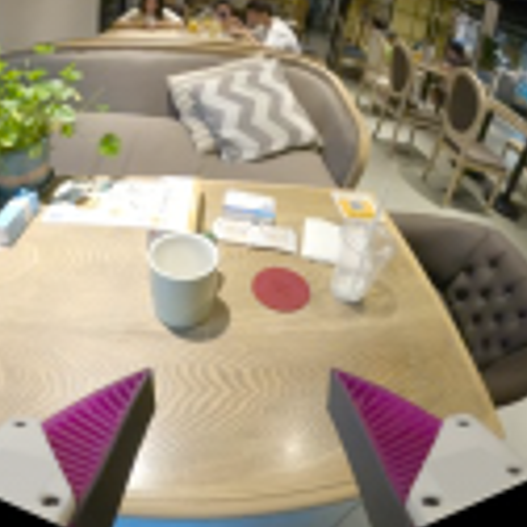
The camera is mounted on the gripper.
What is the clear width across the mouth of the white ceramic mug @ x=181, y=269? Approx. 7.6cm.
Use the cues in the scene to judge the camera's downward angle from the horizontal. Approx. 42°.
